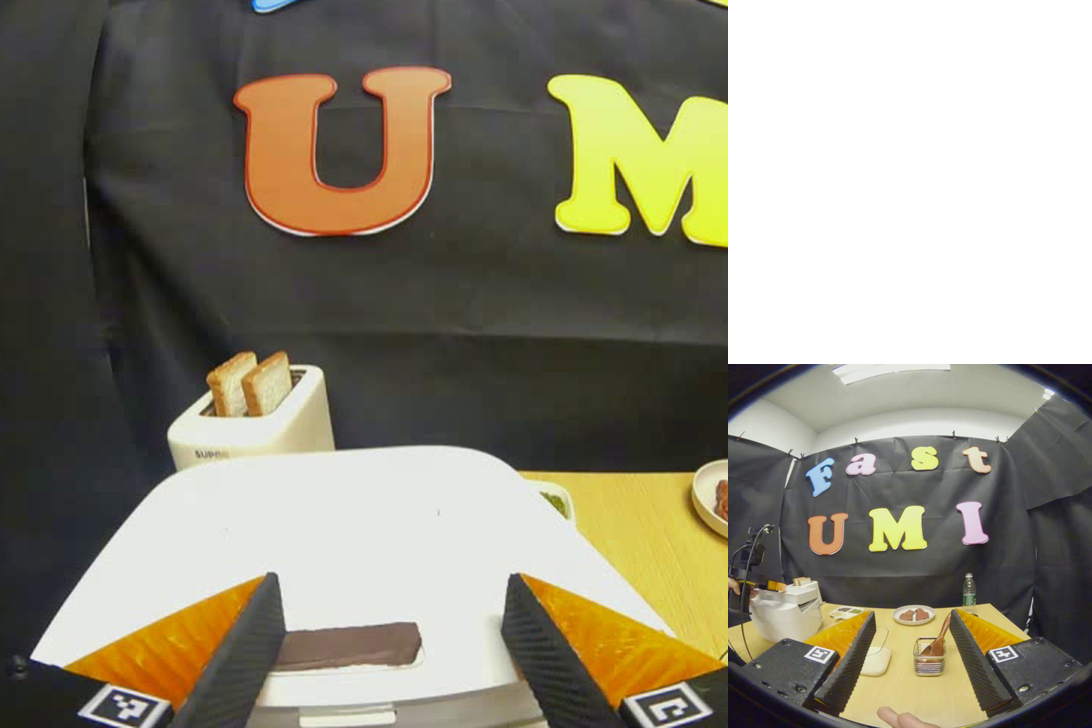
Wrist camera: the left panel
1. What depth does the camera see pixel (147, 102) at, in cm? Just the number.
57.9
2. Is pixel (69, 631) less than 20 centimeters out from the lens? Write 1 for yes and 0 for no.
1
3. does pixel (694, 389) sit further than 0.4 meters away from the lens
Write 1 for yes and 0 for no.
1
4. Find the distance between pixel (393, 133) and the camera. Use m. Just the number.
0.567
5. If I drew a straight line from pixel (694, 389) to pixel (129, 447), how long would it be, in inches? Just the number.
35.8
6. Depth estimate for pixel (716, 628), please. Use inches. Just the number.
10.2
